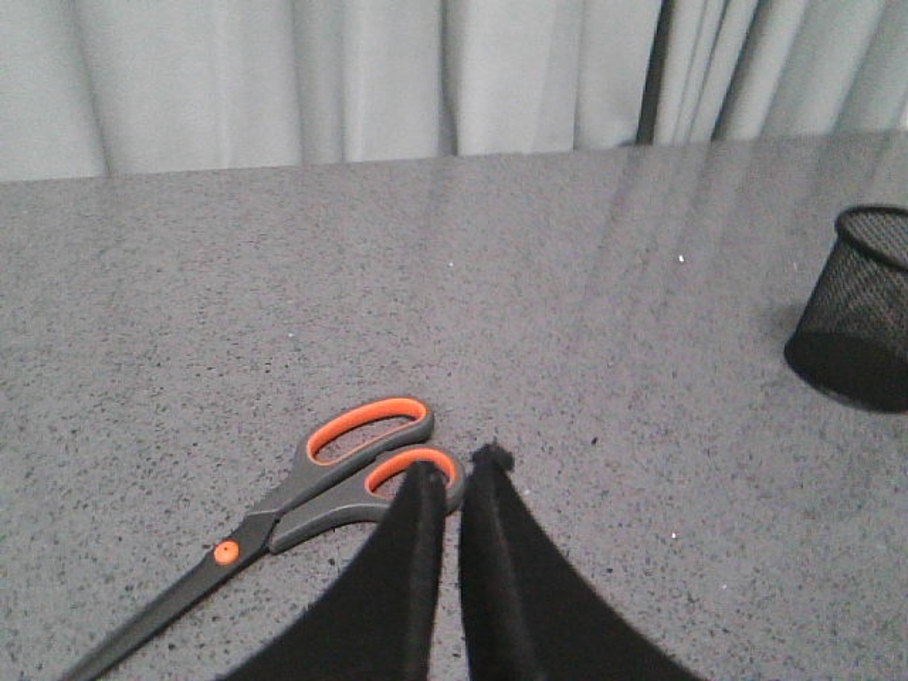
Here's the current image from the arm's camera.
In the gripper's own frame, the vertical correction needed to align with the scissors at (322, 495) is 12 cm down.
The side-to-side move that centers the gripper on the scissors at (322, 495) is 6 cm to the left.
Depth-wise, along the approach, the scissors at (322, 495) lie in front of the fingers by 17 cm.
